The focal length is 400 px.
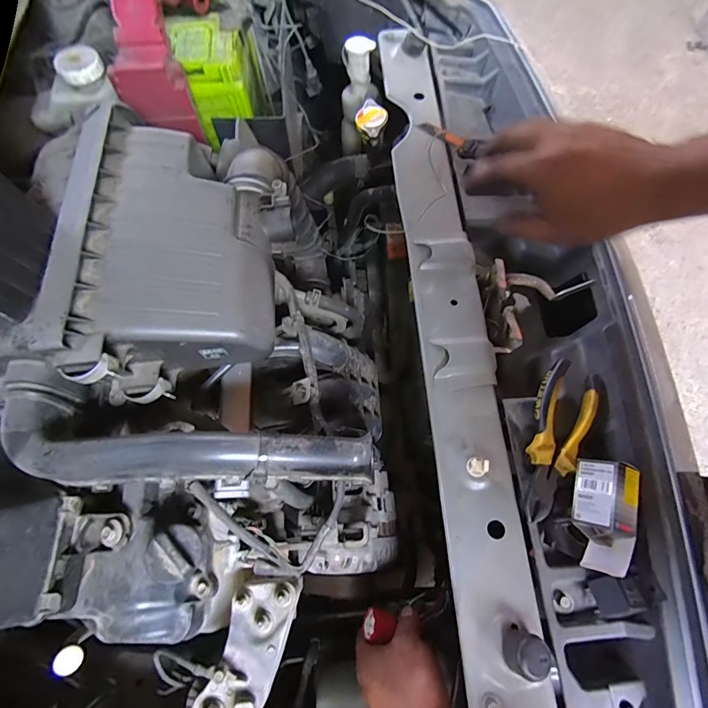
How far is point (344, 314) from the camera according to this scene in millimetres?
508

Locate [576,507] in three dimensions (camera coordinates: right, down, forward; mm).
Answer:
(196, 135, 344)

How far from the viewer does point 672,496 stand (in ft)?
1.13

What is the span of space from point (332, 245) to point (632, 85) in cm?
168.9

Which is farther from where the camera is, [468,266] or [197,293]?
[468,266]

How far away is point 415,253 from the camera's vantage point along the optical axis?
1.514 feet

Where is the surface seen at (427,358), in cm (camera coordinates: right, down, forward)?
(7.7, 0.5, 41.3)

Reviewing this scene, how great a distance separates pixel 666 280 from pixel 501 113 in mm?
1116

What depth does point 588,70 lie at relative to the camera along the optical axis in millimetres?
1661

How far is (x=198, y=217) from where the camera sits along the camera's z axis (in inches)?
14.76

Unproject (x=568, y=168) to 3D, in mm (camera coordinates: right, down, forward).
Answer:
(170, -146, 318)

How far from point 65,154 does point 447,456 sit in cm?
46.6

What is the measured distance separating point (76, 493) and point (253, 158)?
0.37m

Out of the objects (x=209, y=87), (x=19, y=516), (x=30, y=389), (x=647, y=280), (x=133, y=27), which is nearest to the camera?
(x=19, y=516)

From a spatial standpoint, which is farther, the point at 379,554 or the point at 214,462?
the point at 379,554

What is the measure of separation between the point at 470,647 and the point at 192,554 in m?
0.25

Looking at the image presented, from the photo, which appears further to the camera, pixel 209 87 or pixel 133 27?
pixel 209 87

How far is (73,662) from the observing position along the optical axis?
335mm

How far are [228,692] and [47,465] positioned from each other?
0.915 feet

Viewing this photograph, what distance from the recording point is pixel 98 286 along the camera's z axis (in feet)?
1.08

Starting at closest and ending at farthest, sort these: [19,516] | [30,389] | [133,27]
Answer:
[19,516], [30,389], [133,27]

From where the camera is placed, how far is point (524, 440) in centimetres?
38.3

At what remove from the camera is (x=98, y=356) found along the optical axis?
12.05 inches
